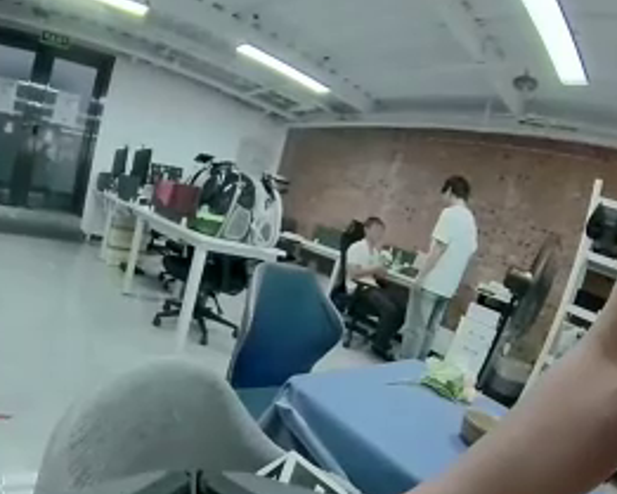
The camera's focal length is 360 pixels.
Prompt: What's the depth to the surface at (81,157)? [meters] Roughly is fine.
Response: 4.39 m

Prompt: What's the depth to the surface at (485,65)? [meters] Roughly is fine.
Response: 3.12 m

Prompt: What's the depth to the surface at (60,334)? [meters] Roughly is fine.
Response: 1.81 m

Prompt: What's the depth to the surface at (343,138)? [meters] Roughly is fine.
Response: 5.76 m

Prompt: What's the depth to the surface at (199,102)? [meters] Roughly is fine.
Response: 5.20 m

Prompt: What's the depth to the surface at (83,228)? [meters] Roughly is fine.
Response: 4.50 m

